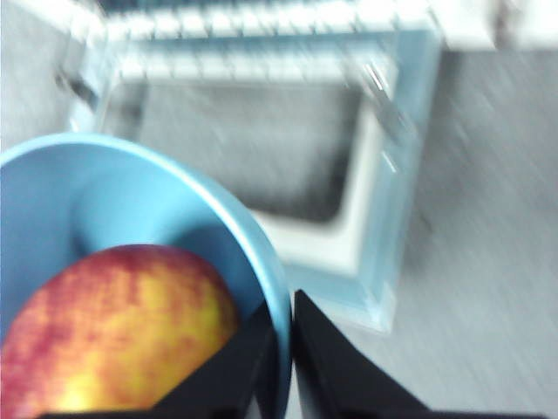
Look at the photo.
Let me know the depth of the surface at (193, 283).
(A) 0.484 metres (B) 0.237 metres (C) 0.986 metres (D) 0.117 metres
D
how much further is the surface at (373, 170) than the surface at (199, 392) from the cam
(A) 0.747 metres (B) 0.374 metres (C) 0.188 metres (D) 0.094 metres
C
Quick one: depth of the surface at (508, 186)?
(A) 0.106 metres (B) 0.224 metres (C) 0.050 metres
B
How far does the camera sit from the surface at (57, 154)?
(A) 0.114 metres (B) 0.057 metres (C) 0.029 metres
A
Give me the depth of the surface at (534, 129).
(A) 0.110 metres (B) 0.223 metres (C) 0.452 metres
B
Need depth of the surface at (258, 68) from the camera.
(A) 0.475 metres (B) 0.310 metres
B
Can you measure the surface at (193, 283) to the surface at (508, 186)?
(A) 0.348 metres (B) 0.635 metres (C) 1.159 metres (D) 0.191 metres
D
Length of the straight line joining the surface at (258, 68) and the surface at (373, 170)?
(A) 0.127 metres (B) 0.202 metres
A
